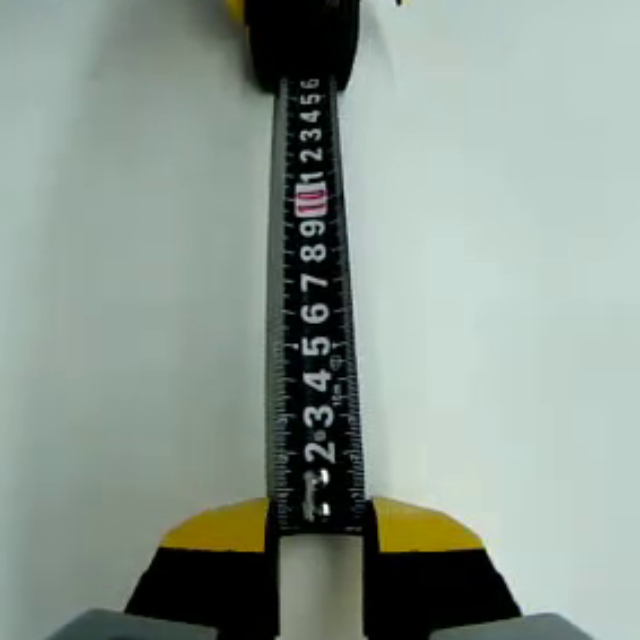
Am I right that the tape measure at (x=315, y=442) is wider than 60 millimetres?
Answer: No
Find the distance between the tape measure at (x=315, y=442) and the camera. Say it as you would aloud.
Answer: One hundred twenty-one millimetres
